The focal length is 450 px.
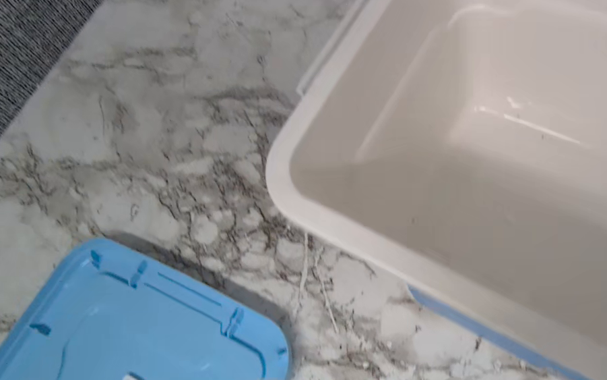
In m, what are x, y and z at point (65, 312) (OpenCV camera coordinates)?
(-0.202, 0.105, 0.454)

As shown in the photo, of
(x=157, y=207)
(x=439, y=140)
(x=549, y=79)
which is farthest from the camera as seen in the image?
(x=157, y=207)

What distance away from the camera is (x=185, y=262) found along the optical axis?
444 mm

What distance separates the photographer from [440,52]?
1.093 feet

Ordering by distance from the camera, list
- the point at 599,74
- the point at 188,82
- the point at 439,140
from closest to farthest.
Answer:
the point at 599,74, the point at 439,140, the point at 188,82

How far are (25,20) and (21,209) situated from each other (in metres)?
0.257

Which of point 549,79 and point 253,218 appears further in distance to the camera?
point 253,218

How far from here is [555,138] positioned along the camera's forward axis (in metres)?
0.372

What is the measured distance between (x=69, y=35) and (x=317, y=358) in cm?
56.9

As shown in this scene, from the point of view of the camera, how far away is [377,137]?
30.0 cm

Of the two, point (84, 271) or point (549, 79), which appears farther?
point (84, 271)

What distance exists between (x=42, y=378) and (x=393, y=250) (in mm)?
365

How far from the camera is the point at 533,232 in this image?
34.3 cm

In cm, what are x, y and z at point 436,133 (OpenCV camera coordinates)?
(11.6, -4.5, 38.0)

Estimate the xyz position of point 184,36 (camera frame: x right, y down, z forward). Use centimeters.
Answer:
(-12.7, -16.3, 58.4)

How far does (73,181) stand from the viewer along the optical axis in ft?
1.750

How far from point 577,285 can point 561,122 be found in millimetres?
137

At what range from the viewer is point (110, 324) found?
1.421 ft

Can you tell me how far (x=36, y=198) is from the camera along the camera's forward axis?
539 millimetres

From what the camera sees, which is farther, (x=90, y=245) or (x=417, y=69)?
(x=90, y=245)

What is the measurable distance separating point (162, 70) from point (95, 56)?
0.316 ft

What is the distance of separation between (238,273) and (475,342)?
0.700 ft

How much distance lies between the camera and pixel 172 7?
615mm
